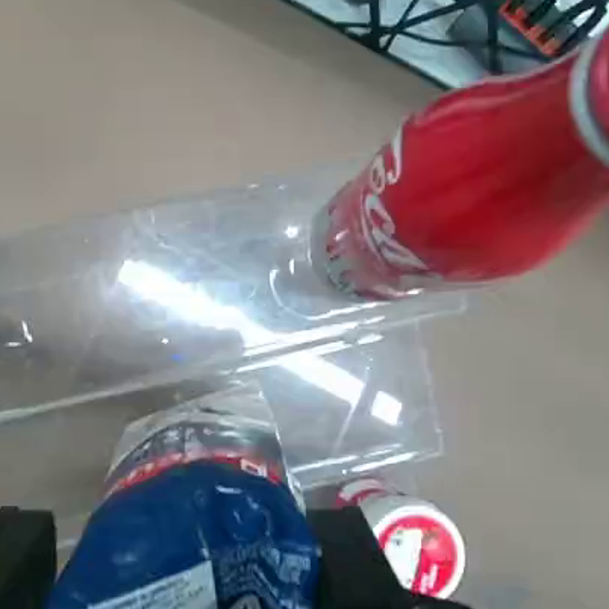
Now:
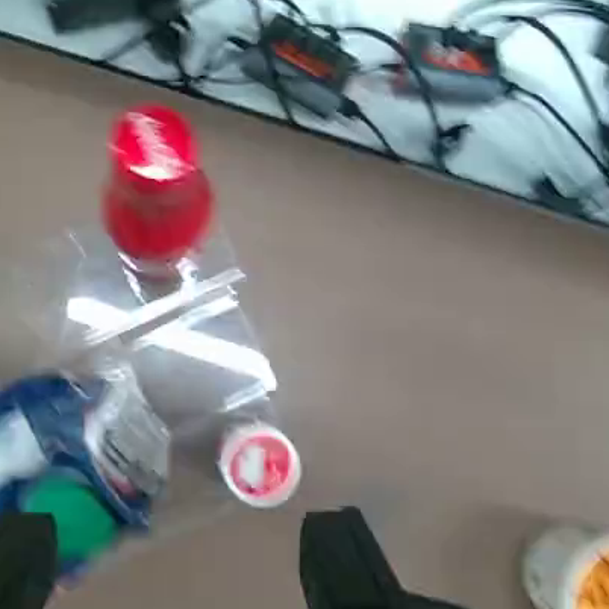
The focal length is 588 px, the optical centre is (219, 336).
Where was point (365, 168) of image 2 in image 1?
hidden
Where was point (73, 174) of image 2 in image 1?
[212, 123]
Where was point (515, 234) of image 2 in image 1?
out of view
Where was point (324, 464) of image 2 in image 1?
hidden
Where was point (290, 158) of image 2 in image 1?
hidden
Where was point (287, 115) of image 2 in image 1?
hidden
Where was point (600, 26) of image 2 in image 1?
out of view
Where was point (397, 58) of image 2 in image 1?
out of view
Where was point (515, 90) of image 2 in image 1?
out of view
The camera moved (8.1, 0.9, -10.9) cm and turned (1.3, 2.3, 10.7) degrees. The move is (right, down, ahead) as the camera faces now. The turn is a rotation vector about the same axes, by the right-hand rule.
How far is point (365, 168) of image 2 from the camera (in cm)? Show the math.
In image 1: hidden, so can't triangulate
Estimated depth: about 54.2 cm
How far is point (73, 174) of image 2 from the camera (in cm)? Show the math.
In image 1: (212, 123)
Lens distortion: small
Corrected for the turn = (212, 123) rotated by (-1.3, -2.3, -10.7) degrees = (151, 145)
Parallax in x = 151 - 73 = 78 px
Pixels from centre = 151 - 219 = -68 px
Depth = (focal length * move right - pixels from centre * move ahead) / parallax = (588 * 8.1 - (-68) * (-10.9)) / 78 = (4762.8 - 741.2) / 78 = 4021.6 / 78 = 51.6 cm
